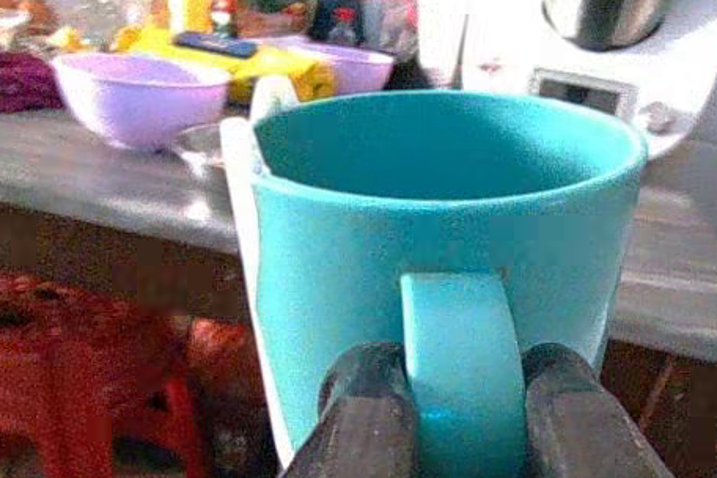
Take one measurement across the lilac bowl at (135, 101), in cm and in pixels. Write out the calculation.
Physical size ≈ 13.2 cm
Opposite edges: (65, 101), (224, 101)
Apparent size = 224 - 65 = 159 px
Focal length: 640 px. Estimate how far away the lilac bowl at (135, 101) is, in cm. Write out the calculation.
Distance = focal length · physical size / apparent size = 640 · 13.2 / 159 = 53.1 cm
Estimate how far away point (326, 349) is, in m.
0.11
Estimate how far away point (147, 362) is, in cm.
83.2
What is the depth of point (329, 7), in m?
0.95
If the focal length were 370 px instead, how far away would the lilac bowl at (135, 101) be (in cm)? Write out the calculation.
Distance = focal length · physical size / apparent size = 370 · 13.2 / 159 = 30.7 cm
